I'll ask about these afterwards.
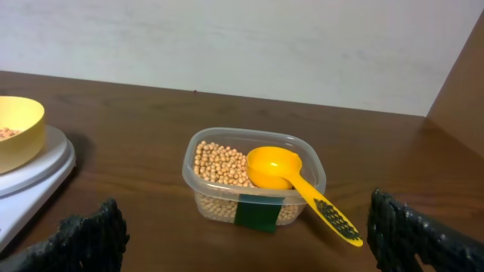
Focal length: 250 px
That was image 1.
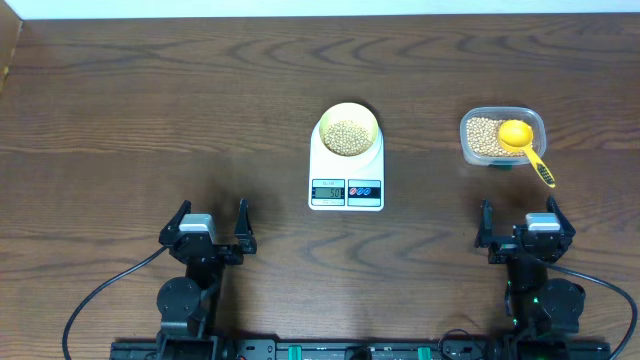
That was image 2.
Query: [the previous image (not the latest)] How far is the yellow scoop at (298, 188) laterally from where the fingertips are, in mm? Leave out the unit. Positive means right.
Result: 58
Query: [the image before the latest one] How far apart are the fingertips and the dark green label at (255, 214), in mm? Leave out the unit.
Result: 182
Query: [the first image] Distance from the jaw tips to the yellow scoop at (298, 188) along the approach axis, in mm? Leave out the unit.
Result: 129
